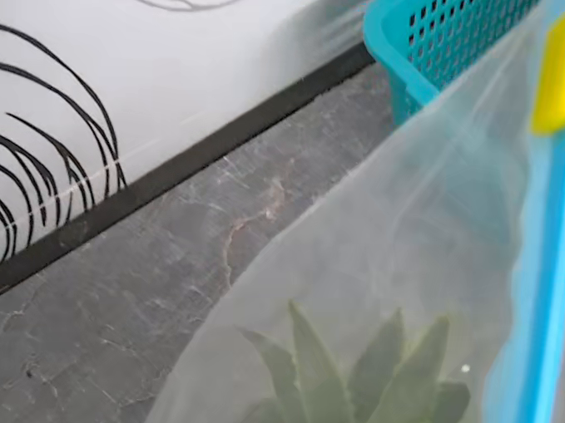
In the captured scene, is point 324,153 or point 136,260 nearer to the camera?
point 136,260

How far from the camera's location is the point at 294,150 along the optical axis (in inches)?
18.15

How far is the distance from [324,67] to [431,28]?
124 millimetres

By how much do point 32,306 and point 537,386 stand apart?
1.252 ft

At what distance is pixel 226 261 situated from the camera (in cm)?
40.9

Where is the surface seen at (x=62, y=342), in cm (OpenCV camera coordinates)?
(-14.8, 8.5, 37.5)

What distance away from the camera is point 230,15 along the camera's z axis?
0.434m

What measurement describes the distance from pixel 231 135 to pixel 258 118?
2.7 centimetres

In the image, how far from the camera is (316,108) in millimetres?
483

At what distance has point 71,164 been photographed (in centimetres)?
42.3

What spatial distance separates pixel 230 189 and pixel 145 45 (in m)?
0.108

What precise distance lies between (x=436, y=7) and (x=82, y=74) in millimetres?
243

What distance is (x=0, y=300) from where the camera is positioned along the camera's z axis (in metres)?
0.390

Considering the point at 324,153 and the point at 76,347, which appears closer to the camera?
the point at 76,347

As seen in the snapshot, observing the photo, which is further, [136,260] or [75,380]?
[136,260]

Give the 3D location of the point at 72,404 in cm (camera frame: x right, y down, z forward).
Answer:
(-13.6, 11.8, 35.2)

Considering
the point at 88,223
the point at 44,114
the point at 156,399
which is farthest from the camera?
the point at 88,223

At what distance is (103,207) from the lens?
1.477 feet

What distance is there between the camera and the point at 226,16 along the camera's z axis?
43.1cm

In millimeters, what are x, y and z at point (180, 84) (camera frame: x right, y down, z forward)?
(-75, -84, 443)

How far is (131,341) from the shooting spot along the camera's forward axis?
0.375 meters

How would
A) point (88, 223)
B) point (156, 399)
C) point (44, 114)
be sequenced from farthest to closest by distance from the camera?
point (88, 223) > point (44, 114) > point (156, 399)

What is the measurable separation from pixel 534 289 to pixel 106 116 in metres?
0.384
